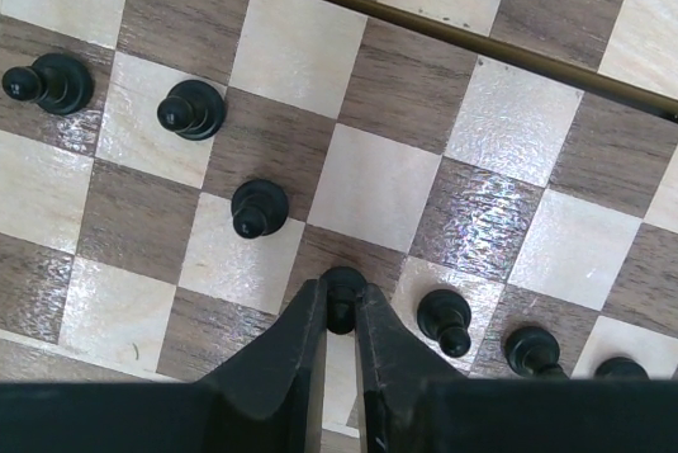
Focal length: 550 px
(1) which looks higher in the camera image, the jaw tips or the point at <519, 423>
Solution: The jaw tips
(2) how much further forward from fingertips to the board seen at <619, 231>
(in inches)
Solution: 0.7 in
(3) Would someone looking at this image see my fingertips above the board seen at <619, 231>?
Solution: No
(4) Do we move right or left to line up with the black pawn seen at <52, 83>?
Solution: Left
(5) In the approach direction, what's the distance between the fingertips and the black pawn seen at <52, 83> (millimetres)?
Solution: 32 mm
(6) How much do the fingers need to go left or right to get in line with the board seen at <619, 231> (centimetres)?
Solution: Right by 8.0 cm
